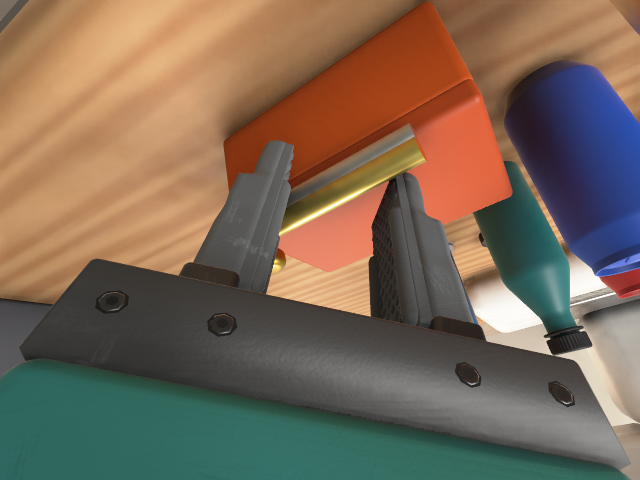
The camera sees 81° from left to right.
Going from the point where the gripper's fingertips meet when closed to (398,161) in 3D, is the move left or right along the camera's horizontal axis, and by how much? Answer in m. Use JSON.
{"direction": "right", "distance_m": 0.021}

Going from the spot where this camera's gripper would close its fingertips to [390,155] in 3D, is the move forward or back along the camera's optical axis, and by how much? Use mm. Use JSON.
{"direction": "back", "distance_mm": 20}

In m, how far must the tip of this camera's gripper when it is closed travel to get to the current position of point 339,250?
0.07

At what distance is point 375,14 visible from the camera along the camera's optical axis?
155 millimetres

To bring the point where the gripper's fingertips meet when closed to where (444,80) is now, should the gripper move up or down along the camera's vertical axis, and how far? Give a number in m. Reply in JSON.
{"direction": "up", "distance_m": 0.037}

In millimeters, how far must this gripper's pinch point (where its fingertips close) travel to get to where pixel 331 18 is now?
69

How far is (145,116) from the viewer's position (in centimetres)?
17.8

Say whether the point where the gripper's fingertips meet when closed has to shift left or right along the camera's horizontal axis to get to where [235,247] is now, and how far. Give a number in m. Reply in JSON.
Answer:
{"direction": "left", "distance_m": 0.027}

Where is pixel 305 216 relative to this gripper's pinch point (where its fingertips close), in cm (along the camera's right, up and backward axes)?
(-1.2, -1.2, 0.2)

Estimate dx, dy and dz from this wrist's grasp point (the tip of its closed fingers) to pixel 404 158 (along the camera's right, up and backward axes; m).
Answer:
(0.023, 0.007, 0.023)

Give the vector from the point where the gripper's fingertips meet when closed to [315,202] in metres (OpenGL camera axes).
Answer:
(-0.008, -0.007, 0.006)

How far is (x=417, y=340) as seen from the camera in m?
0.07

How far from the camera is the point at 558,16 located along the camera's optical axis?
175 mm

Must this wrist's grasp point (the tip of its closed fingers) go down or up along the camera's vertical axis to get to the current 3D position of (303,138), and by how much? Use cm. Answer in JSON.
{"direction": "up", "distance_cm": 2.4}

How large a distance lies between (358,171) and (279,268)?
5.2 centimetres

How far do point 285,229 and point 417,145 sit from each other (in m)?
0.06

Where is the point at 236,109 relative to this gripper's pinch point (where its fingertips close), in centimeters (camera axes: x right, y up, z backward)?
(-4.8, 4.3, -3.4)

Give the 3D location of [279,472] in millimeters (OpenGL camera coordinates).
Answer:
(-5, -29, -46)

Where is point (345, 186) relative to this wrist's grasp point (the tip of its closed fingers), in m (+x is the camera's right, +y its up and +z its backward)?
(0.003, -0.002, 0.012)
